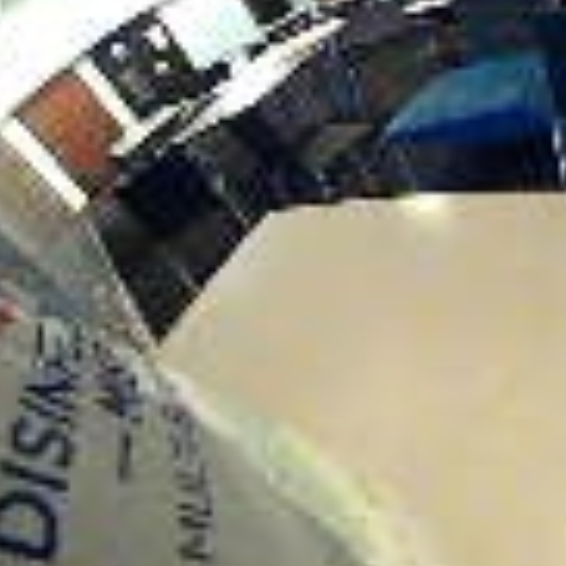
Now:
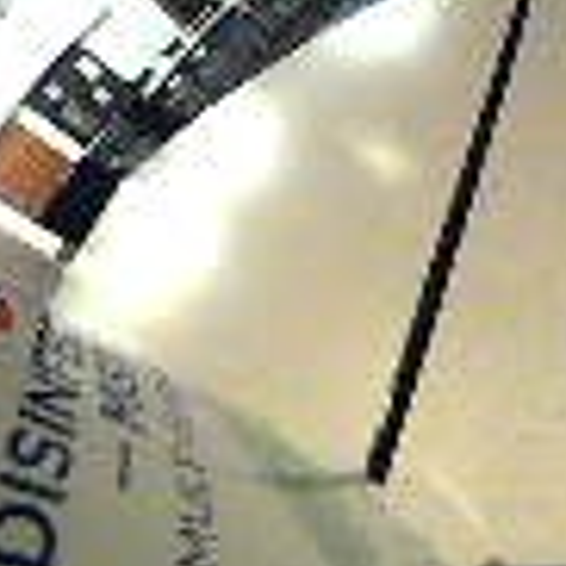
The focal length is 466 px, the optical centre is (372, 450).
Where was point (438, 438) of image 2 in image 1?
out of view
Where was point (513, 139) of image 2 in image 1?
out of view
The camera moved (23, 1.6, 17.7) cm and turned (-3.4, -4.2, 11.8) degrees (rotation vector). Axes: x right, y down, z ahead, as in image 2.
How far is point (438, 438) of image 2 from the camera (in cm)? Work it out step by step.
Match in image 1: out of view, so can't triangulate
Depth by eye ~ 14.3 cm
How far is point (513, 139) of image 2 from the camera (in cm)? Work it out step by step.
Match in image 1: out of view, so can't triangulate
Depth by eye ~ 17.5 cm
